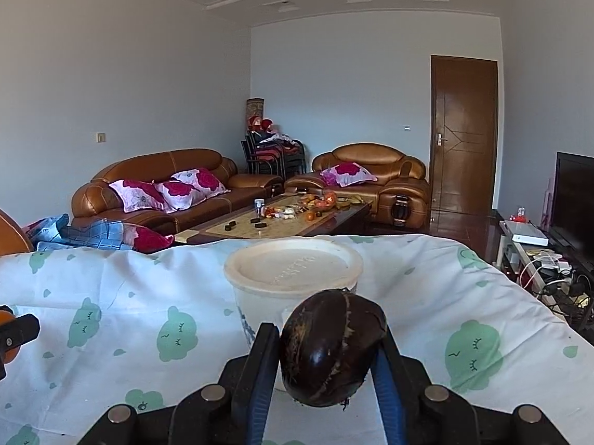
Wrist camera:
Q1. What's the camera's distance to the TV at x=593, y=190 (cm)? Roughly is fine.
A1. The TV at x=593, y=190 sits about 101 cm away.

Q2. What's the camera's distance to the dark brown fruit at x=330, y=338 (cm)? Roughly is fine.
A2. The dark brown fruit at x=330, y=338 sits about 10 cm away.

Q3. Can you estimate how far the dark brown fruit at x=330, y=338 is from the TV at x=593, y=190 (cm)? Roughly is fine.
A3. The distance is about 153 cm.

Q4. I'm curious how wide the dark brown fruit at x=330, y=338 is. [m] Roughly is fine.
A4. 0.03 m or so.

